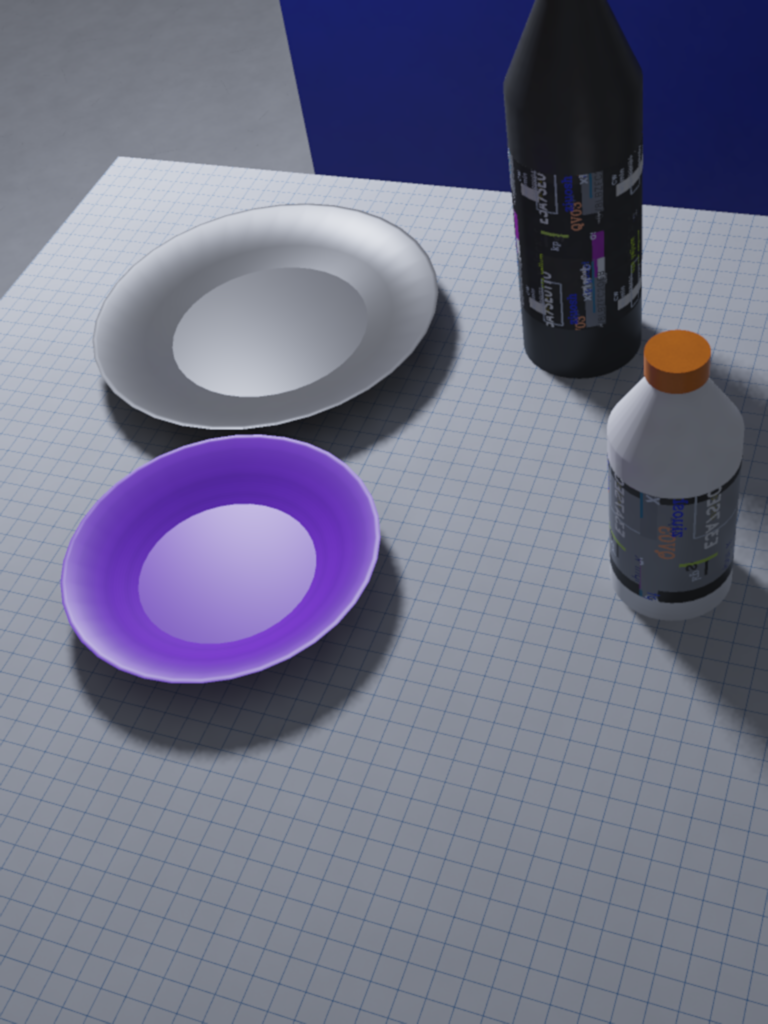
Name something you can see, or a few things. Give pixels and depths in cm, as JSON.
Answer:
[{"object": "plate", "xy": [220, 559], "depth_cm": 77.2}]

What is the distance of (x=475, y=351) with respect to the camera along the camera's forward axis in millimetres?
871

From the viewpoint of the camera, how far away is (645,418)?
2.042 feet

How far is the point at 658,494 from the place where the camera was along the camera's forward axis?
0.64m

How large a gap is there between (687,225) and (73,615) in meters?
0.50

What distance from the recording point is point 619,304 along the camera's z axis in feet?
2.63

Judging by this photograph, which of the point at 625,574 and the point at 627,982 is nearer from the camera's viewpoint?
the point at 627,982

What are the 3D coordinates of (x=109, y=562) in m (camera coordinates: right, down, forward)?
(-0.159, 0.029, 0.772)

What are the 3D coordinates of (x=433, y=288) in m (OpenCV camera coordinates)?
(0.033, -0.149, 0.883)

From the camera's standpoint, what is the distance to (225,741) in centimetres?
69.1

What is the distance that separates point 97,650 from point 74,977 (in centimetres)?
17.3

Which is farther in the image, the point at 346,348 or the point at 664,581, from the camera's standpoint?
the point at 346,348

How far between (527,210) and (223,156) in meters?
1.57

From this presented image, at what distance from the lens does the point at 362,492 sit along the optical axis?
766 millimetres

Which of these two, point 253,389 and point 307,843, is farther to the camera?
point 253,389

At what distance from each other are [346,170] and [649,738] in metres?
0.96

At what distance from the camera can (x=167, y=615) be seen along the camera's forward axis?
0.75m

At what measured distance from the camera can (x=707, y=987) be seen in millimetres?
571
